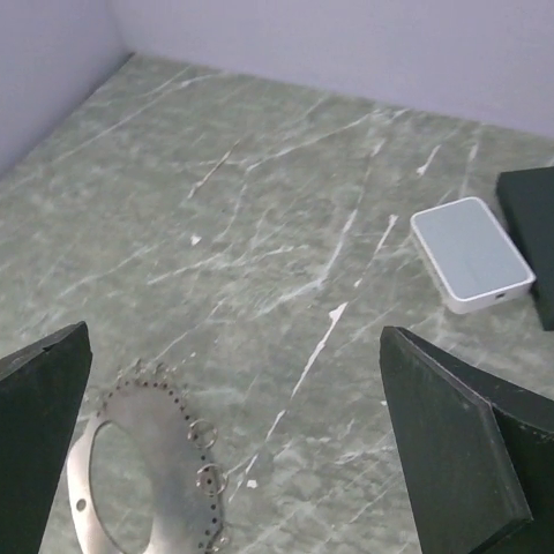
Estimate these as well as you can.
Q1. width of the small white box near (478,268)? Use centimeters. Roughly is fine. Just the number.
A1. 8

